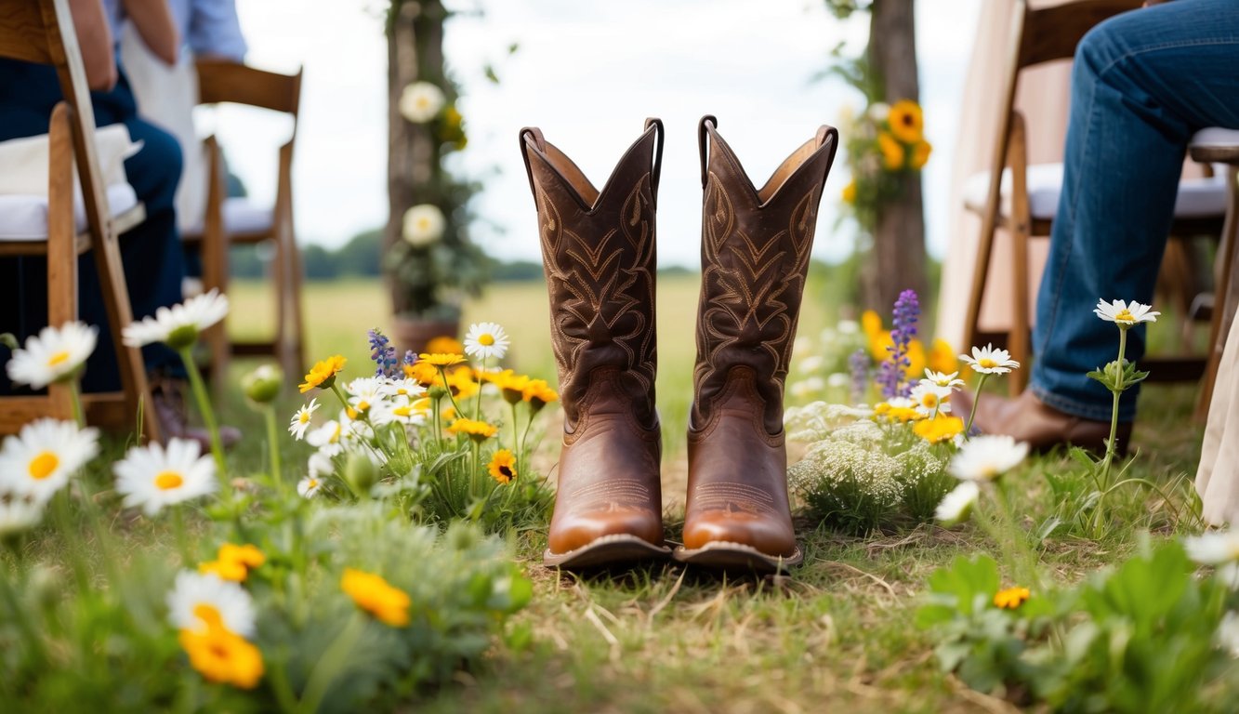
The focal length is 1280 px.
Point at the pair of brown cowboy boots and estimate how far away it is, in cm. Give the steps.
Pixel: (628, 359)
Opposite edges: (665, 556), (706, 117)
Size in the image = sqrt((706 - 665)^2 + (556 - 117)^2) = 441 px
Physical size ≈ 38.3 cm
Depth = focal length * physical size / size in the image = 1280 * 38.3 / 441 = 111.2 cm
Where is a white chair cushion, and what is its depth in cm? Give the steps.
Pixel: (1053, 181)
Opposite edges: (964, 189), (1224, 199)
Size in the image = sqrt((1224 - 964)^2 + (199 - 189)^2) = 260 px
Physical size ≈ 31.4 cm
Depth = focal length * physical size / size in the image = 1280 * 31.4 / 260 = 154.6 cm
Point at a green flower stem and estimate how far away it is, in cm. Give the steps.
Pixel: (1114, 411)
Opposite edges: (1105, 490), (1126, 325)
Size in the image = sqrt((1126 - 1105)^2 + (490 - 325)^2) = 166 px
Physical size ≈ 14.2 cm
Depth = focal length * physical size / size in the image = 1280 * 14.2 / 166 = 109.5 cm
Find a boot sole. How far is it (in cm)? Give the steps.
Pixel: (606, 553)
Opposite edges: (543, 561), (669, 548)
Size in the image = sqrt((669 - 543)^2 + (561 - 548)^2) = 127 px
Physical size ≈ 10.0 cm
Depth = focal length * physical size / size in the image = 1280 * 10.0 / 127 = 100.8 cm
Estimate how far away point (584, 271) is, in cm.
110.9
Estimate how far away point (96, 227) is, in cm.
127.7
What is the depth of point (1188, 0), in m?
1.215
